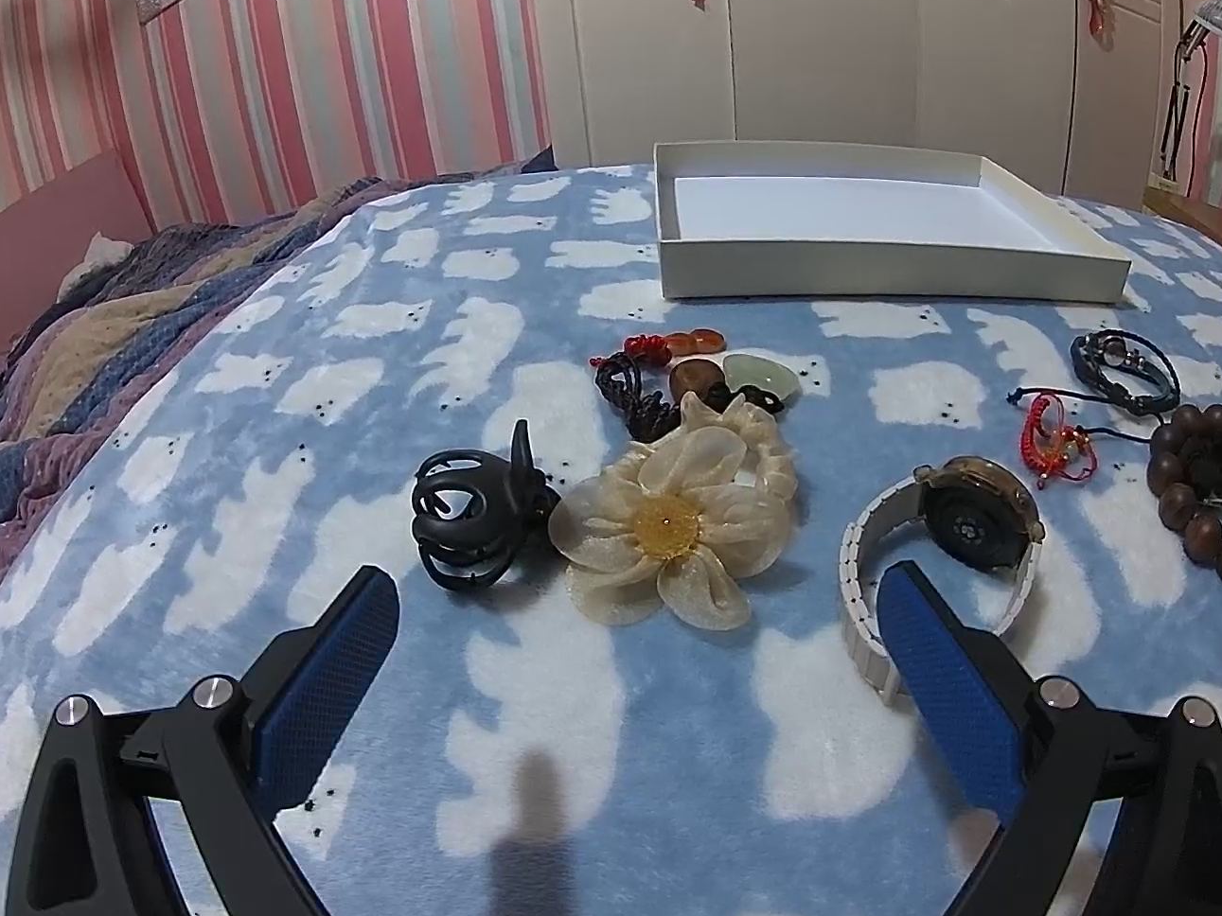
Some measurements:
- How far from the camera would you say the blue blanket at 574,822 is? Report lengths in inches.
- Its depth is about 4.7 inches.
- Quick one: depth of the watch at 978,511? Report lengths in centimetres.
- Roughly 15.7 centimetres from the viewpoint.
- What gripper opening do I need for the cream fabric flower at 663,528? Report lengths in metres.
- The cream fabric flower at 663,528: about 0.073 metres.
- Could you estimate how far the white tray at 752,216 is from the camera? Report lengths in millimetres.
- Somewhere near 421 millimetres.
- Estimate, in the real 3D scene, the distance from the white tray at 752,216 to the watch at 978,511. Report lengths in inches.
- Around 12.6 inches.
